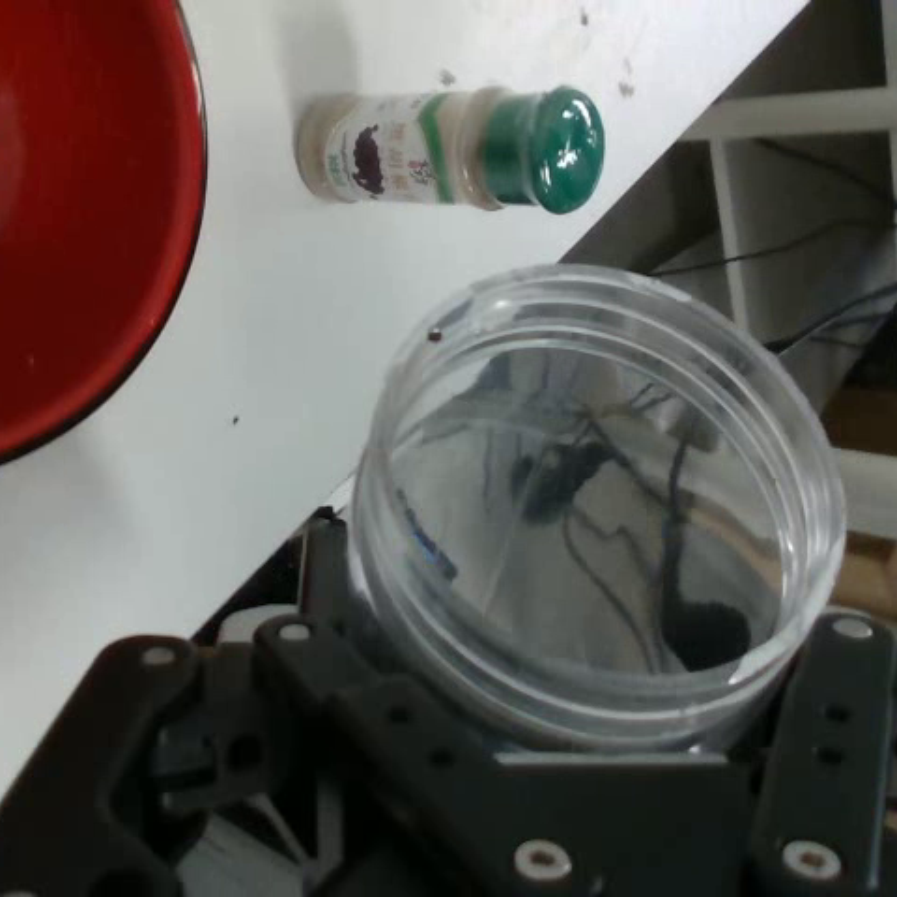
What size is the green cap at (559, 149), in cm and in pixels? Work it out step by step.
True span ≈ 3.7 cm
Opposite edges: (485, 135), (603, 158)
Span in pixels = √((603 - 485)² + (158 - 135)²) = 120 px
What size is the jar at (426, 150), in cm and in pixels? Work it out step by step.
True span ≈ 10.7 cm
Opposite edges: (298, 150), (604, 150)
Span in pixels = 604 - 298 = 306 px
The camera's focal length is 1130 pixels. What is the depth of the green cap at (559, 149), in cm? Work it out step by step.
Distance from the camera = focal length × true span / span in pixels = 1130 × 3.7 / 120 = 34.8 cm
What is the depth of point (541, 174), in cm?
33.6
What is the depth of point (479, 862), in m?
0.094
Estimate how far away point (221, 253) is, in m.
0.381
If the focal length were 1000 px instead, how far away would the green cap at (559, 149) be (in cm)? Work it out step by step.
Distance from the camera = focal length × true span / span in pixels = 1000 × 3.7 / 120 = 30.8 cm
